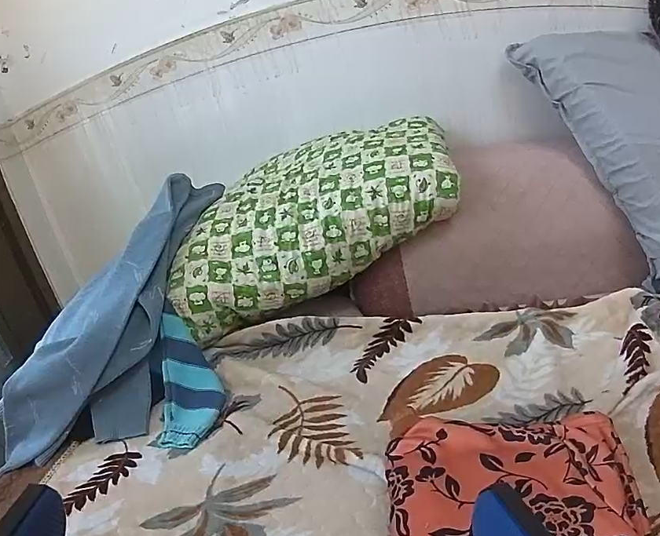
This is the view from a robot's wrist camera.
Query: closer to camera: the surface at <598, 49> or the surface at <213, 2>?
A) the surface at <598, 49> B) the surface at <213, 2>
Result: A
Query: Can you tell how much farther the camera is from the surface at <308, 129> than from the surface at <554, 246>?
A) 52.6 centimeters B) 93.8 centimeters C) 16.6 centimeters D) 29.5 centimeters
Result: D
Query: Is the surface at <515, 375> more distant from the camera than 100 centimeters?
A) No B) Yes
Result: A
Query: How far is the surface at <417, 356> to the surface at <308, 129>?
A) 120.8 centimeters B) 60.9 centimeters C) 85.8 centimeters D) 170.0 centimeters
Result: B
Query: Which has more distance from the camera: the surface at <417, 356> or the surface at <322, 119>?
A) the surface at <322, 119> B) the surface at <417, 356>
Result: A
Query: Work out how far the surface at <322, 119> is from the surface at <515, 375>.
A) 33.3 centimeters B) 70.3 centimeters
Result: B
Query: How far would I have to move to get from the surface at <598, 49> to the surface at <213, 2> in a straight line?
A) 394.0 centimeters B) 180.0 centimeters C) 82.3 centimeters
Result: C
